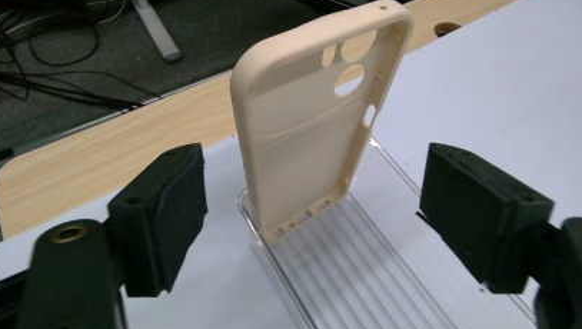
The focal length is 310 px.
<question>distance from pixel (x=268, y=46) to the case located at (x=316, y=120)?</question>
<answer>63 mm.</answer>
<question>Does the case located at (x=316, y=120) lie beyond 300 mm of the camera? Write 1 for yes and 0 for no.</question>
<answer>0</answer>
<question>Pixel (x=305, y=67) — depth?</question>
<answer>125 mm.</answer>
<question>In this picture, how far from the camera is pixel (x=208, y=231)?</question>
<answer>241 mm.</answer>
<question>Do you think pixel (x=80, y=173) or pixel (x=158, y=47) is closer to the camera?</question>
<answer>Pixel (x=80, y=173).</answer>
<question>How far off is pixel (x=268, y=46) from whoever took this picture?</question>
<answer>101 mm.</answer>
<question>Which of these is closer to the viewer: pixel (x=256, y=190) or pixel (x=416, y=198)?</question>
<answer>Pixel (x=256, y=190).</answer>
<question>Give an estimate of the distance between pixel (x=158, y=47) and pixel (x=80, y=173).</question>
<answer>1082 mm.</answer>
